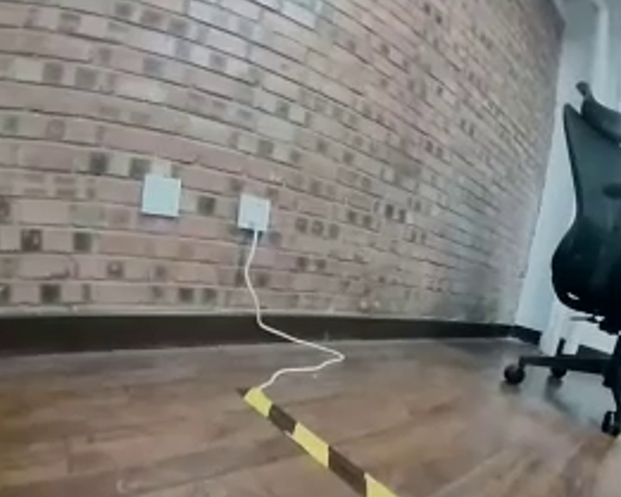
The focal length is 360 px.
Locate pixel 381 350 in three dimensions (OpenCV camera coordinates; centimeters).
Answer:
(25.2, 35.2, 121.2)

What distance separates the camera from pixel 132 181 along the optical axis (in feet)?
2.746

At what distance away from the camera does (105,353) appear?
79.2cm

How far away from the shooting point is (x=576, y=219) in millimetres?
1056

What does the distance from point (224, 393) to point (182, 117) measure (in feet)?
2.189

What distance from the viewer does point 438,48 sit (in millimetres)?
1437

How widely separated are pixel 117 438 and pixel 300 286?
0.762m

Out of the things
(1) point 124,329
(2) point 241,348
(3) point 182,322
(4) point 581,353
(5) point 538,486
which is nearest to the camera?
(5) point 538,486

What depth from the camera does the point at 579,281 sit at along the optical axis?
99.5cm

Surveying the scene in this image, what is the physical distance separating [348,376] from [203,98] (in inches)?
31.47

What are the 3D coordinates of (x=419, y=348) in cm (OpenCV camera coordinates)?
(44.0, 38.6, 135.9)

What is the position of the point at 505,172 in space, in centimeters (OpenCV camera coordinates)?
(103.1, -45.7, 186.0)

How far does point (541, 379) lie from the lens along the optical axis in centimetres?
114.5

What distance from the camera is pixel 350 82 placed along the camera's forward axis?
3.912ft

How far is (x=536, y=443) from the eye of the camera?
58.7 centimetres

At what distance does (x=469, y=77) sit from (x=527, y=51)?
2.400 feet

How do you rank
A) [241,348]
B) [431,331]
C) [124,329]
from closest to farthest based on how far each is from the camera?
[124,329] → [241,348] → [431,331]

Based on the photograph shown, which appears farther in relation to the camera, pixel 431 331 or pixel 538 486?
pixel 431 331

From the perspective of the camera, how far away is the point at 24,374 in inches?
23.54

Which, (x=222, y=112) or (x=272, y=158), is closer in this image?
(x=222, y=112)

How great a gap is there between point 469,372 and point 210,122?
1.090 meters

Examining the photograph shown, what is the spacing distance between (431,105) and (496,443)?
4.241ft

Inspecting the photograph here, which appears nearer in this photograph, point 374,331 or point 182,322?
point 182,322
